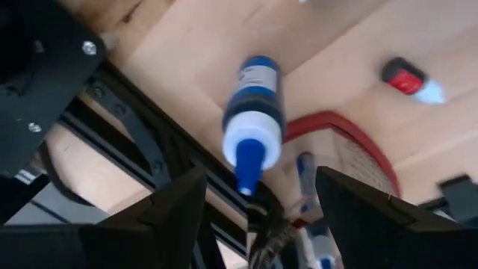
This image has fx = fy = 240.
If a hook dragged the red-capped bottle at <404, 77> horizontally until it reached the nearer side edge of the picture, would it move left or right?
right
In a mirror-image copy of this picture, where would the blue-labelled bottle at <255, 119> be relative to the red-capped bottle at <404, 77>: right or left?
right
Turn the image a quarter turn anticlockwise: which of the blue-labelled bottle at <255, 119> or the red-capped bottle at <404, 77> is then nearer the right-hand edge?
the blue-labelled bottle
